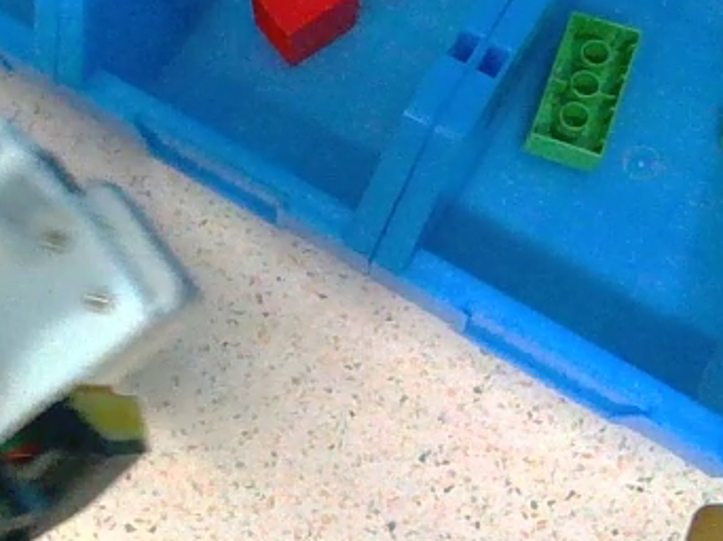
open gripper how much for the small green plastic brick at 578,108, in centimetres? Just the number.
3

